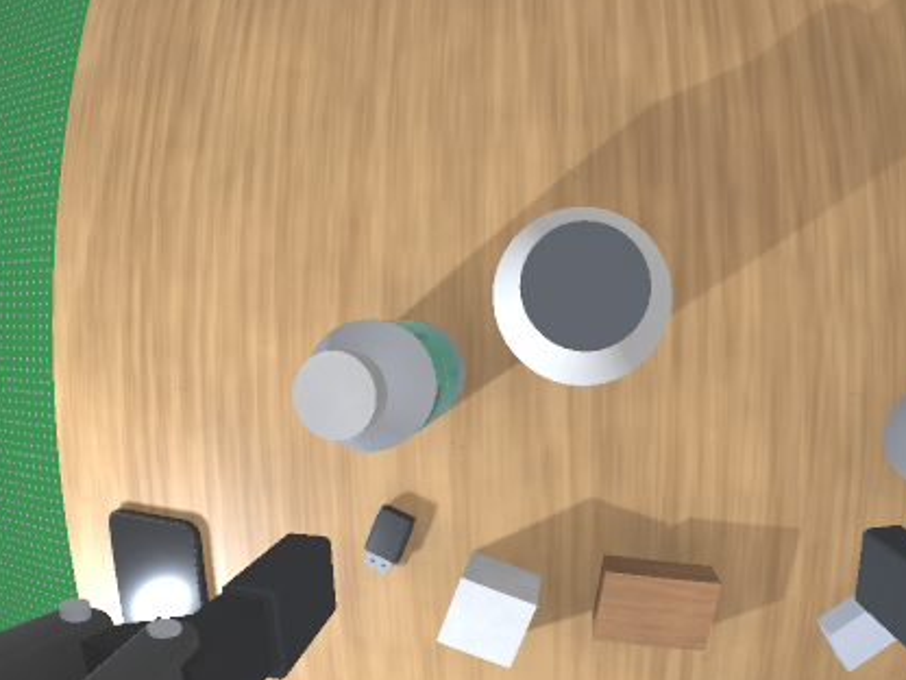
> I'd like the distance from the camera to the plug located at <388, 537>. [cm] Answer in JSON.
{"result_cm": 30.7}
> Tell me how far the end effector's fingertips are from the block located at <654, 602>. [cm] Answer in JSON.
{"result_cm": 20.3}
> Is the bottle located at <582, 295> less than 20cm from where the fingers end? Answer in JSON.
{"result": true}
> Tool tip moves 4.4cm along its heading. Still short of the bottle located at <377, 382> afterwards? Answer in JSON.
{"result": true}
